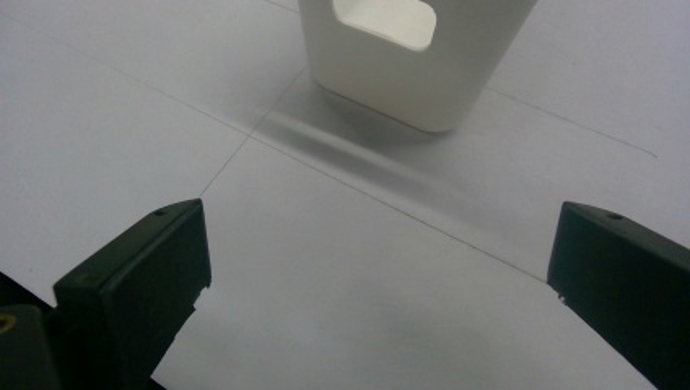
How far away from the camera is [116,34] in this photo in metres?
0.21

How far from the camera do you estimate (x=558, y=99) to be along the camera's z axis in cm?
19.8

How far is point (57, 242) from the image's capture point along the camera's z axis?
15.7 centimetres

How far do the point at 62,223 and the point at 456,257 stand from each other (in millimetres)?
180

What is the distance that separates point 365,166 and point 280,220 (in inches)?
1.93

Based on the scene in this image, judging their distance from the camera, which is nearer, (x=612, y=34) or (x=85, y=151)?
(x=85, y=151)

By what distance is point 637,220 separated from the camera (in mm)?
168

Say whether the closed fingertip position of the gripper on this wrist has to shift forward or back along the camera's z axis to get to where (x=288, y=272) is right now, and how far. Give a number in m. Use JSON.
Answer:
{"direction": "forward", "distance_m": 0.041}

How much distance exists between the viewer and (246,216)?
163mm

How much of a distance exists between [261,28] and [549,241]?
0.652 ft

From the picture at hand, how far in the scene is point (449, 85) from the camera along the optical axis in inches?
5.73

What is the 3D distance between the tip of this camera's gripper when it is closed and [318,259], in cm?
5.2

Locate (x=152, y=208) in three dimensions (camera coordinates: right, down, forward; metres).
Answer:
(-0.089, 0.007, 0.164)

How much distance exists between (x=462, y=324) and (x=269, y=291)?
0.08 m

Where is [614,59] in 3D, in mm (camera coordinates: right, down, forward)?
(164, -82, 213)

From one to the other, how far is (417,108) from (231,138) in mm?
94

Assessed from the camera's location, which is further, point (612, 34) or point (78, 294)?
point (612, 34)

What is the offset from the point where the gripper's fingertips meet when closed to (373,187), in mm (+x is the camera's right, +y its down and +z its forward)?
(5, -10, 59)

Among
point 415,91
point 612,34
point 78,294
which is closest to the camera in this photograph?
point 78,294

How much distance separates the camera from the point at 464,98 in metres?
0.15

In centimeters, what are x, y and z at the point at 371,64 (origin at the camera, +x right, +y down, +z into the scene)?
(1.2, -5.7, 15.5)

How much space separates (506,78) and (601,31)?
0.08 m

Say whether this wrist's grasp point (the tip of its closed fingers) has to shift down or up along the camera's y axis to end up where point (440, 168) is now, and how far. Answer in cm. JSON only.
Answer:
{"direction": "up", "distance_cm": 2.0}

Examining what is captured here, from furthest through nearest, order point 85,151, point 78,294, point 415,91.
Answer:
point 85,151
point 415,91
point 78,294

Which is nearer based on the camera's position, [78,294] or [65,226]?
[78,294]

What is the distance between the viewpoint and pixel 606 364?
13.9cm

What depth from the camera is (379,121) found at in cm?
18.8
